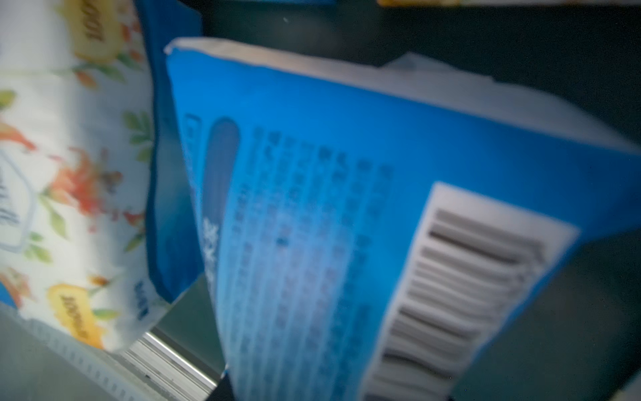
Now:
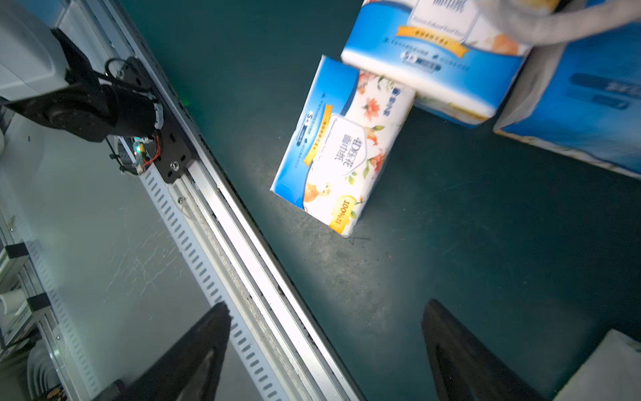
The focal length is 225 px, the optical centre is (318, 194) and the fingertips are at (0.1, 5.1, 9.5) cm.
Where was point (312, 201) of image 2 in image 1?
[23, 306]
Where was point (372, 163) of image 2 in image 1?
[62, 200]
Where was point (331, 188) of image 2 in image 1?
[23, 279]
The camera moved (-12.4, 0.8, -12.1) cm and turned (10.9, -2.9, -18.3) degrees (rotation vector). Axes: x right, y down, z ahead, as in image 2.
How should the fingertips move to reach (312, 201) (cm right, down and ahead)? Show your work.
In image 1: (23, 306)
Lens distortion: small
Without the rotation = (23, 306) rotated by (-10.9, 2.9, 18.3) degrees = (6, 252)
Shift in x = 6 − 312 = -306 px
Pixels from centre = 6 − 318 = -312 px
Depth = (focal length × move right − pixels from centre × move ahead) / shift = (225 × (-12.4) − (-312) × (-12.1)) / (-306) = (-2790 − 3775.2) / (-306) = -6565.2 / (-306) = 21.5 cm
Right of the camera = (x − centre x) × depth / focal length = (312 − 318) × 21.5 / 225 = -0.6 cm
Down from the camera = (y − centre y) × depth / focal length = (201 − 194) × 21.5 / 225 = 0.7 cm
Offset = (right, down, depth) − fingertips = (-0.6, 0.7, 21.5) − (0.1, 5.1, 9.5) = (-0.7, -4.4, 12.0) cm
Would the fingertips close on that exact spot? no
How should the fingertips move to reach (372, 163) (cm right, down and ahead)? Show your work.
In image 1: (62, 200)
Lens distortion: small
Without the rotation = (62, 200) rotated by (-10.9, 2.9, 18.3) degrees = (93, 166)
Shift in x = 93 − 372 = -279 px
Pixels from centre = 93 − 318 = -225 px
Depth = (focal length × move right − pixels from centre × move ahead) / shift = (225 × (-12.4) − (-225) × (-12.1)) / (-279) = (-2790 − 2722.5) / (-279) = -5512.5 / (-279) = 19.8 cm
Right of the camera ≈ 4.7 cm
Down from the camera ≈ -2.5 cm
Offset = (right, down, depth) − fingertips = (4.7, -2.5, 19.8) − (0.1, 5.1, 9.5) = (4.6, -7.6, 10.3) cm
Would the fingertips close on that exact spot? no
